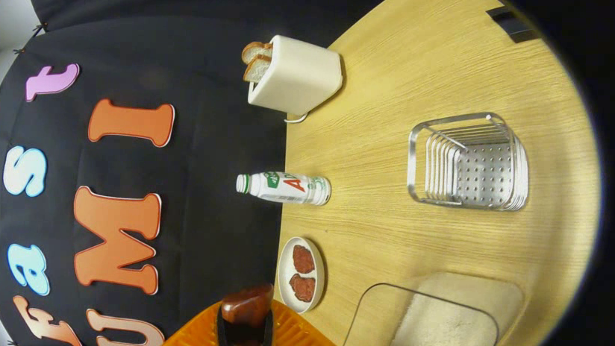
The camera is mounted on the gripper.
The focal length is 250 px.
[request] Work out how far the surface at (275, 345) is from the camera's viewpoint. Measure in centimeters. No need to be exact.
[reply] About 8 centimeters.
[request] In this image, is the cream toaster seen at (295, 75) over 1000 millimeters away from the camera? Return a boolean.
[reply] False
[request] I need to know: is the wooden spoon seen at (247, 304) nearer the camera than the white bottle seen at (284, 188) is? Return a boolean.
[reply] True
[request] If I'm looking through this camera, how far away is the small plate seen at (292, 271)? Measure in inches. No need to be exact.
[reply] About 23 inches.
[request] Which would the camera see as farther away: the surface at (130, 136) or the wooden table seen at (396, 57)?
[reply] The surface at (130, 136).
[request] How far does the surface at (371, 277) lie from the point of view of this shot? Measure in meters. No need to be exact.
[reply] About 0.38 meters.
